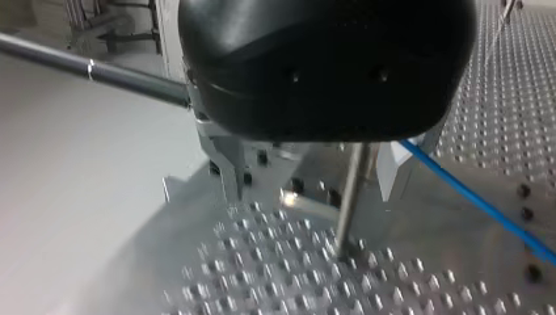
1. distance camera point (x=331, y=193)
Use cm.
31 centimeters
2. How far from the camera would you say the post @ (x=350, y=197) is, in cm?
24 centimeters
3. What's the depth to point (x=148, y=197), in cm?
130 centimeters
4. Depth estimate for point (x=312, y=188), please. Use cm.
32 centimeters
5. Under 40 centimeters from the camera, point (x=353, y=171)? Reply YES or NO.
YES
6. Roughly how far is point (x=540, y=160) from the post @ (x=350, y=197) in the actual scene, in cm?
24 centimeters
